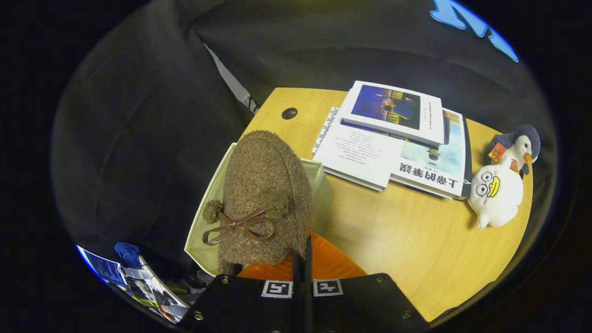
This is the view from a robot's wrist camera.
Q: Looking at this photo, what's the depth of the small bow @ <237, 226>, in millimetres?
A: 113 mm.
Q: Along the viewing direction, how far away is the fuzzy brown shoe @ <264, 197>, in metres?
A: 0.119 m.
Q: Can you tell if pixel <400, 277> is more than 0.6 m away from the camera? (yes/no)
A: No.
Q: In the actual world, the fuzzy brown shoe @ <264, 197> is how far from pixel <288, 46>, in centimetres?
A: 64.2 cm.
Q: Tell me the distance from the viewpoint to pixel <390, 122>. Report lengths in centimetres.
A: 32.2 cm.
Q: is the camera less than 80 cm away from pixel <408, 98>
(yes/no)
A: Yes.
